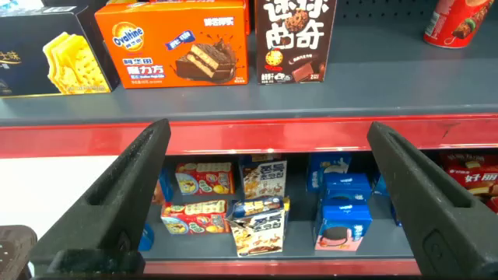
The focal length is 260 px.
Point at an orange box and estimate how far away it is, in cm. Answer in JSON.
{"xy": [177, 41], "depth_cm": 30.9}
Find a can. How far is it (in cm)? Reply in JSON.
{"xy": [459, 15], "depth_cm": 37.8}
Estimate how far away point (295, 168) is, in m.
0.75
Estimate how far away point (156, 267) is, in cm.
61.4
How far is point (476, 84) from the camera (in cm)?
32.6
